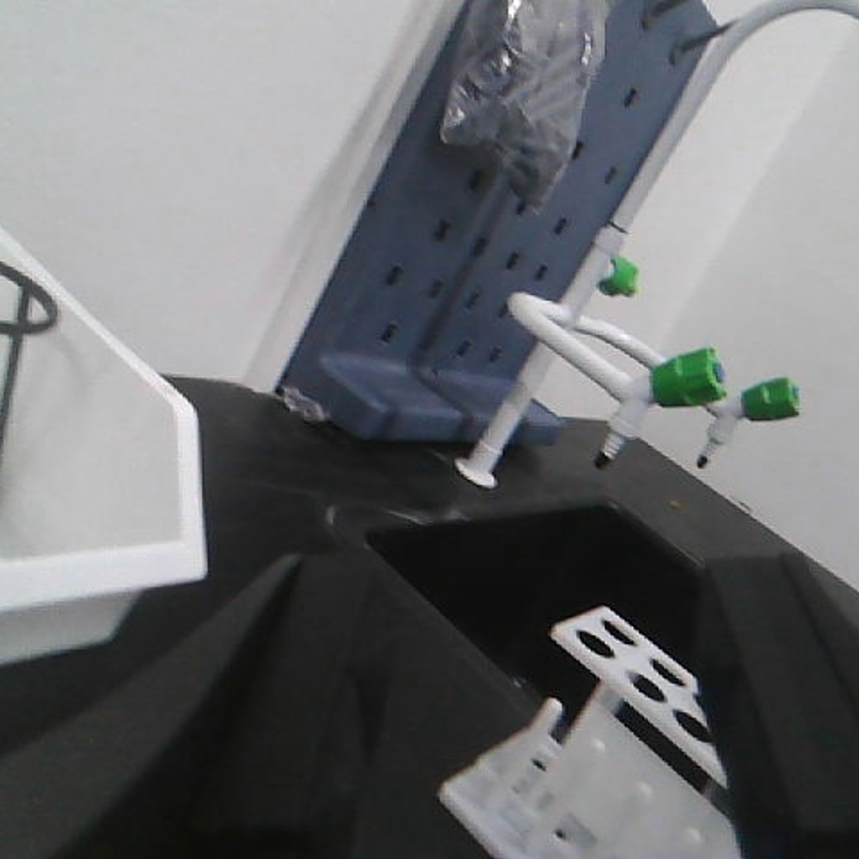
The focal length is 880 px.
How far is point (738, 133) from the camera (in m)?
1.33
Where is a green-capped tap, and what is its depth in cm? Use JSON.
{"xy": [691, 380], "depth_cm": 65.3}
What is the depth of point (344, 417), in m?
0.77
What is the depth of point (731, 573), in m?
0.11
